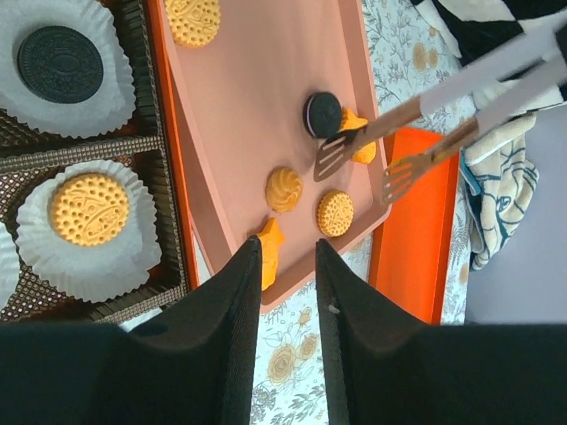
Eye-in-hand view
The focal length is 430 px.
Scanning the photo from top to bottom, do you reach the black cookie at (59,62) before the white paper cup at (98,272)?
yes
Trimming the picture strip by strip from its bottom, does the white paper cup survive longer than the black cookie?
no
